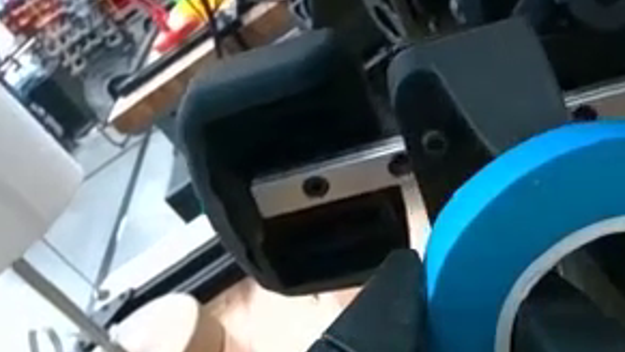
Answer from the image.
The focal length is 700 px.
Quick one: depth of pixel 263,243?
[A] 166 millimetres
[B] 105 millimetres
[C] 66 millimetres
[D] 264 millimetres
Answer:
A
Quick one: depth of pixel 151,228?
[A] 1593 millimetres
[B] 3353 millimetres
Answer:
B
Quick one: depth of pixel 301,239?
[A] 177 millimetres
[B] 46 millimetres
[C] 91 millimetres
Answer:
A
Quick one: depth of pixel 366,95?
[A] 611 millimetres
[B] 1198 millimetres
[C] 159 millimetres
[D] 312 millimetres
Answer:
C
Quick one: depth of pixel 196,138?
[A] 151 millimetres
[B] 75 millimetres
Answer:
A
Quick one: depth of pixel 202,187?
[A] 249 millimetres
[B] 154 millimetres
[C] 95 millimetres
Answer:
B
